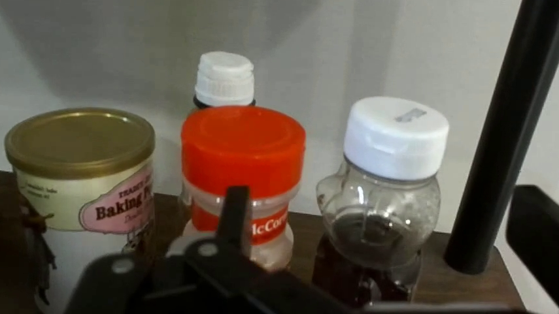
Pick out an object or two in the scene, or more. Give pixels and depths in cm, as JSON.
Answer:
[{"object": "bottle", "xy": [380, 215], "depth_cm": 19.2}, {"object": "red-topped jar", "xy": [265, 164], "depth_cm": 18.3}]

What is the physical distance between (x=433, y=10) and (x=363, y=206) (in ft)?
0.919

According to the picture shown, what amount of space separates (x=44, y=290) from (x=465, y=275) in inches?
10.52

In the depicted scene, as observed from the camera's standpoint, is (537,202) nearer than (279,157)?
Yes

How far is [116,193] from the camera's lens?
236 mm

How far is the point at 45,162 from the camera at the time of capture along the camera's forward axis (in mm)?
221

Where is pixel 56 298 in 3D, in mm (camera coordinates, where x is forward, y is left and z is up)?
(257, 118, -75)

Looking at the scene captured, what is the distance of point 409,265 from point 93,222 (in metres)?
0.151

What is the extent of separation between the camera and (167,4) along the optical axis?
43.5 centimetres

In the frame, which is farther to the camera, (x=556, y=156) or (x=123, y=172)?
(x=556, y=156)

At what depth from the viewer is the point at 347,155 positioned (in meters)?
0.193

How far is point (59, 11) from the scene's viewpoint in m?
0.449

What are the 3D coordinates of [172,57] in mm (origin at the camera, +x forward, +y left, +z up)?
(456, 100, 94)

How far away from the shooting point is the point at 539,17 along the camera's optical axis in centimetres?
25.8

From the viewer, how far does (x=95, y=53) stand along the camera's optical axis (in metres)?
0.463

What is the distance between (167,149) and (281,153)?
335 millimetres

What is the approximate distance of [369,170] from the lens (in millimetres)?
184

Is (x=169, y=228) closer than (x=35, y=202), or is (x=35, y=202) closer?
(x=35, y=202)
